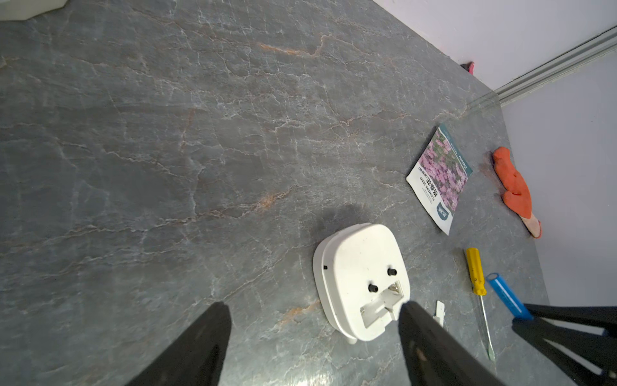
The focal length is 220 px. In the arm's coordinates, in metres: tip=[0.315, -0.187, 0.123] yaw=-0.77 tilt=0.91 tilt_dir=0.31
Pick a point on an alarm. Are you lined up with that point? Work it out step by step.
Alarm: at (360, 280)
Going straight down, the gripper lands at: (246, 288)
Offset right in the picture ≈ 0.093 m
Offset up in the picture ≈ 0.005 m
Picture right, in the arm's axes = (cos(yaw), sin(yaw)) = (cos(-0.77), sin(-0.77)) = (0.718, -0.696)
Picture up, in the arm's axes = (-sin(yaw), cos(yaw)) = (0.696, 0.718)
Move = offset right × picture right + offset up × picture up = 0.093 × (0.718, -0.696) + 0.005 × (0.696, 0.718) = (0.070, -0.061) m
Goal = tip + move = (0.315, -0.187) + (0.070, -0.061) = (0.385, -0.248) m
Distance to move = √(0.070² + (-0.061)²) = 0.093 m
Lined up (within 0.02 m)? 0.093 ≥ 0.02, so no
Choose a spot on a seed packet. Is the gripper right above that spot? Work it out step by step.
Seed packet: at (441, 177)
Going straight down, the gripper lands at: (246, 288)
Offset right in the picture ≈ 0.303 m
Offset up in the picture ≈ 0.144 m
Picture right, in the arm's axes = (cos(yaw), sin(yaw)) = (cos(-0.77), sin(-0.77)) = (0.718, -0.696)
Picture up, in the arm's axes = (-sin(yaw), cos(yaw)) = (0.696, 0.718)
Move = offset right × picture right + offset up × picture up = 0.303 × (0.718, -0.696) + 0.144 × (0.696, 0.718) = (0.318, -0.107) m
Goal = tip + move = (0.315, -0.187) + (0.318, -0.107) = (0.633, -0.294) m
Distance to move = √(0.318² + (-0.107)²) = 0.336 m
Lined up (within 0.02 m)? 0.336 ≥ 0.02, so no
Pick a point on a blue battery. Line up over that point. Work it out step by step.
Blue battery: at (506, 299)
Going straight down, the gripper lands at: (246, 288)
Offset right in the picture ≈ 0.233 m
Offset up in the picture ≈ -0.015 m
Picture right, in the arm's axes = (cos(yaw), sin(yaw)) = (cos(-0.77), sin(-0.77)) = (0.718, -0.696)
Picture up, in the arm's axes = (-sin(yaw), cos(yaw)) = (0.696, 0.718)
Move = offset right × picture right + offset up × picture up = 0.233 × (0.718, -0.696) + (-0.015) × (0.696, 0.718) = (0.157, -0.173) m
Goal = tip + move = (0.315, -0.187) + (0.157, -0.173) = (0.472, -0.360) m
Distance to move = √(0.157² + (-0.173)²) = 0.234 m
Lined up before moving (within 0.02 m)? 0.234 ≥ 0.02, so no
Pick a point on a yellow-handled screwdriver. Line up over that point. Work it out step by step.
Yellow-handled screwdriver: at (476, 271)
Going straight down, the gripper lands at: (246, 288)
Offset right in the picture ≈ 0.359 m
Offset up in the picture ≈ 0.006 m
Picture right, in the arm's axes = (cos(yaw), sin(yaw)) = (cos(-0.77), sin(-0.77)) = (0.718, -0.696)
Picture up, in the arm's axes = (-sin(yaw), cos(yaw)) = (0.696, 0.718)
Move = offset right × picture right + offset up × picture up = 0.359 × (0.718, -0.696) + 0.006 × (0.696, 0.718) = (0.262, -0.246) m
Goal = tip + move = (0.315, -0.187) + (0.262, -0.246) = (0.577, -0.433) m
Distance to move = √(0.262² + (-0.246)²) = 0.359 m
Lined up before moving (within 0.02 m)? 0.359 ≥ 0.02, so no
